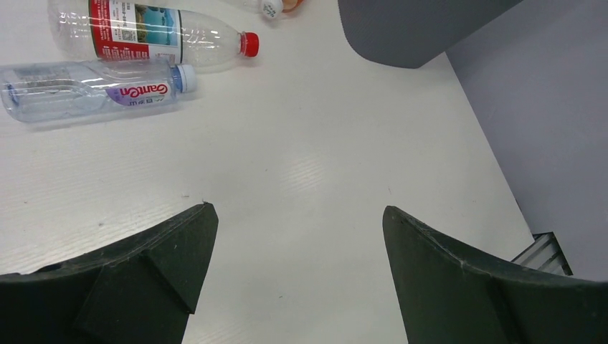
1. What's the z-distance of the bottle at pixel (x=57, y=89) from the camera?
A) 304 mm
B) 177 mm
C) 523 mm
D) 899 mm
A) 304 mm
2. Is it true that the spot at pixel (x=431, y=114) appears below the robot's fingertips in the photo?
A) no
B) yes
A) no
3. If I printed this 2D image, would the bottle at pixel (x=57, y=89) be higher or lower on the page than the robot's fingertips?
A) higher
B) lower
A) higher
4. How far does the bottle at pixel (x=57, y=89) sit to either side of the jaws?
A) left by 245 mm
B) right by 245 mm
A) left by 245 mm
